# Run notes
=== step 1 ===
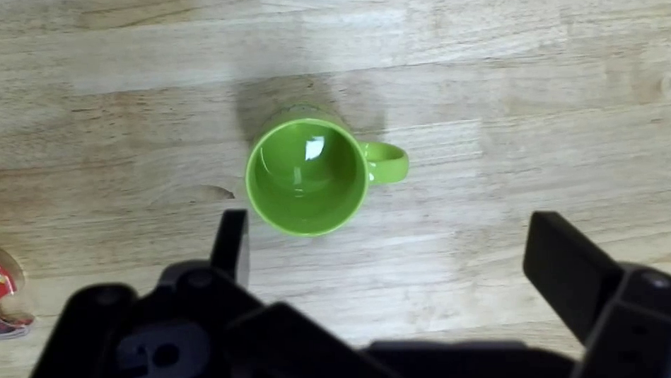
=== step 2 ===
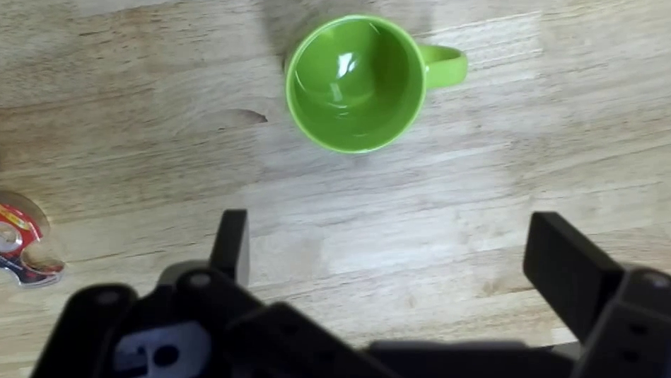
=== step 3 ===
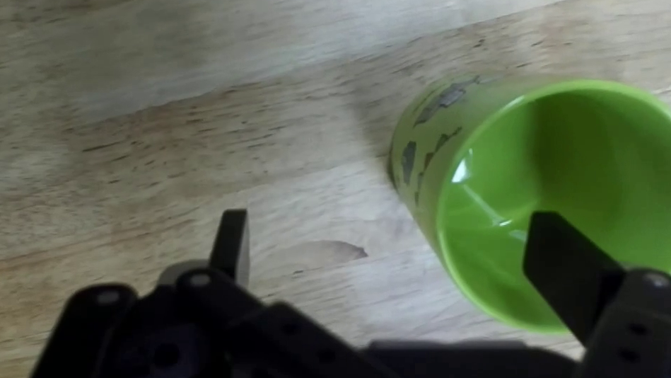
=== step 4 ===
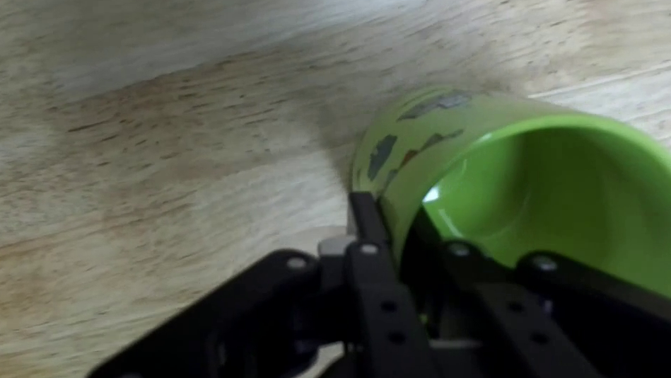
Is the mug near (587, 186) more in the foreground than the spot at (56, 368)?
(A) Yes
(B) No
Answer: (A)
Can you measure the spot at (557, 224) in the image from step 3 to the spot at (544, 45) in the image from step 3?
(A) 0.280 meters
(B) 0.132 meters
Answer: (B)
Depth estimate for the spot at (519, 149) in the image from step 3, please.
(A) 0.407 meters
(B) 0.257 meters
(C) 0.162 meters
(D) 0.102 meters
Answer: (B)
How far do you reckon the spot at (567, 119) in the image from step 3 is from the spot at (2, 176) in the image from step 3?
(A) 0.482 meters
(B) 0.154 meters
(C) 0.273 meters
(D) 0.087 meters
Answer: (C)
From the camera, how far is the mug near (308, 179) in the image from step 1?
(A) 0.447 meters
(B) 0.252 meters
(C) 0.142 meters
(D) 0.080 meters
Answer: (A)
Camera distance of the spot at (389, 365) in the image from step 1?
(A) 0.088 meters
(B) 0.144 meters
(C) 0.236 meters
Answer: (A)
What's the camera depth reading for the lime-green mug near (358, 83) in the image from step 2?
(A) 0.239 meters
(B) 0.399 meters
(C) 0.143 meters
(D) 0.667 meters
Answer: (B)
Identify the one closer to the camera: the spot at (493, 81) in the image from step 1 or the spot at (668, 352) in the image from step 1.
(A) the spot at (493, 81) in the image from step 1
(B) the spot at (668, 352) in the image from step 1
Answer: (B)
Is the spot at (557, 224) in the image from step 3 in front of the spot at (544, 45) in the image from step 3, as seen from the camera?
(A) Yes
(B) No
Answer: (A)
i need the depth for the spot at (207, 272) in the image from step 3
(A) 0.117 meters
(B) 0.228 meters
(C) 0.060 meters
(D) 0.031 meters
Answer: (A)
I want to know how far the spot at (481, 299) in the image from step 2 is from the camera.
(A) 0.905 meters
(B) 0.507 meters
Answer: (B)
